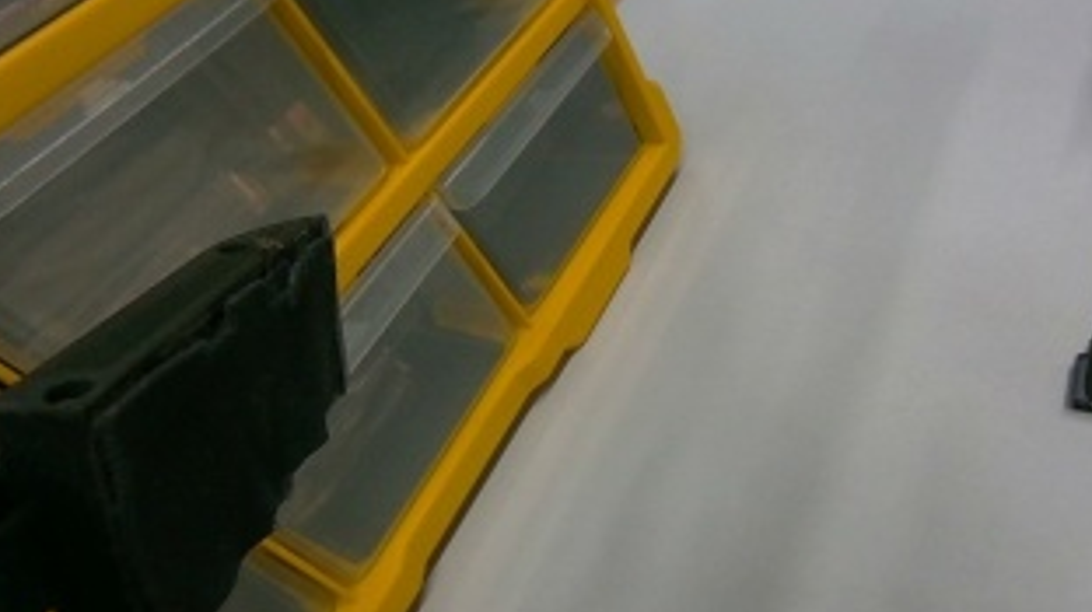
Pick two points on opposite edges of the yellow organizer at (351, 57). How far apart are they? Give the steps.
True size ≈ 21.3 cm
Opposite edges: (49, 19), (568, 350)
Apparent size = √((568 − 49)² + (350 − 19)²) = 616 px
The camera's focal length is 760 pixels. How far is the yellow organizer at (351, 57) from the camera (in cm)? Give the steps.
Distance from the camera = focal length × true size / apparent size = 760 × 21.3 / 616 = 26.3 cm
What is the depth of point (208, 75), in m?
0.216
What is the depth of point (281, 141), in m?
0.236
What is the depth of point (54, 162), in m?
0.176
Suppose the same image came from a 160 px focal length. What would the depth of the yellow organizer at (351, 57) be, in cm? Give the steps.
Distance from the camera = focal length × true size / apparent size = 160 × 21.3 / 616 = 5.5 cm
